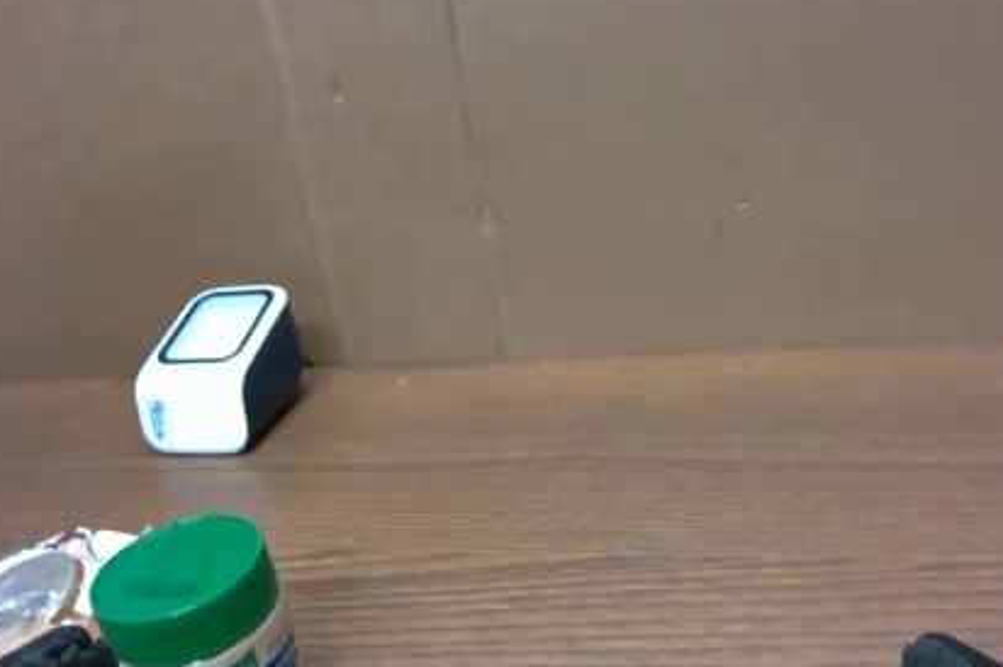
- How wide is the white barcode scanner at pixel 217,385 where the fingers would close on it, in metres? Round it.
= 0.11
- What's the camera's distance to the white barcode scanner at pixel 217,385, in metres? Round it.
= 0.56
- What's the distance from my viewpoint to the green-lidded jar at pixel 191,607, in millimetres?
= 283
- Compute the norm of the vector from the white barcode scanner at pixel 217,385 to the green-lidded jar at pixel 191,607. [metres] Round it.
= 0.30
